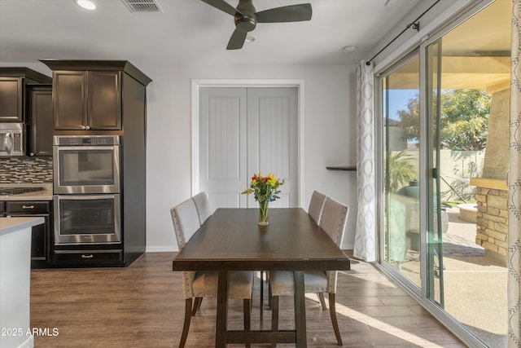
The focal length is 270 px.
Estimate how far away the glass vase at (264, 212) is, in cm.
199.9
